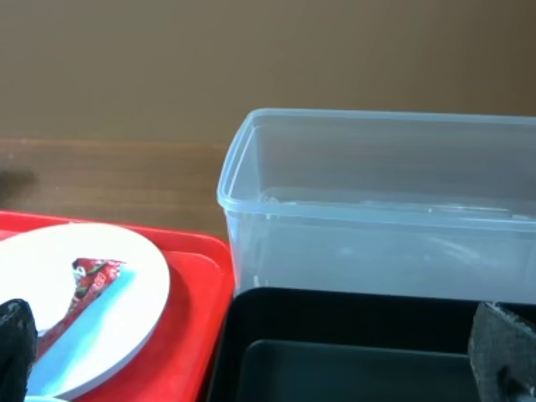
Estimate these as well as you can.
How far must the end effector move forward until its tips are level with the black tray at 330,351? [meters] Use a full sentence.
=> The approach depth from the fingertips to the black tray at 330,351 is about 0.155 m.
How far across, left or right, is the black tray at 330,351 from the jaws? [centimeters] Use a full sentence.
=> Lining my fingers up with the black tray at 330,351 takes a sideways move of 5.2 cm to the right.
